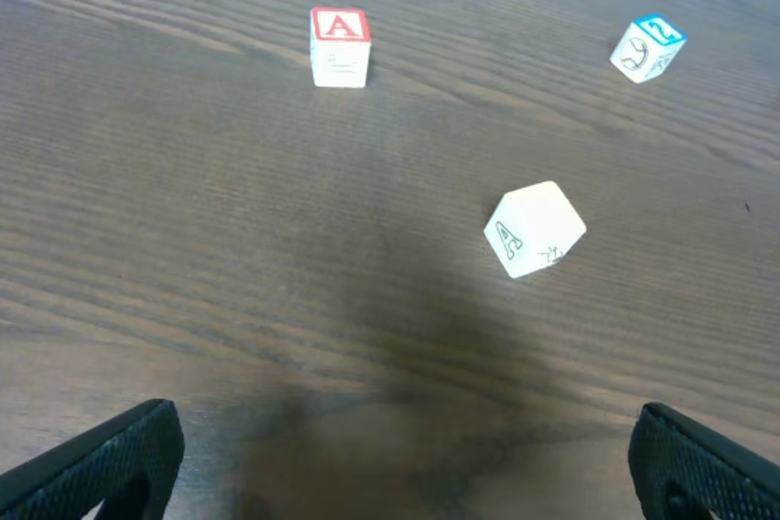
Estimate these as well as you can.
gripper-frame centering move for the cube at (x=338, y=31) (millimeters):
34 to the left, then 73 up
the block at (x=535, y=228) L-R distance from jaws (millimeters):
59 to the right
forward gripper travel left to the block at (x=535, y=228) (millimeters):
120
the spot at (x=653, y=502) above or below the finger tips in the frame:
below
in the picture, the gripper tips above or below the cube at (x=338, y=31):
below
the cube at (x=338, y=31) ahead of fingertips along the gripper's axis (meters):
0.210
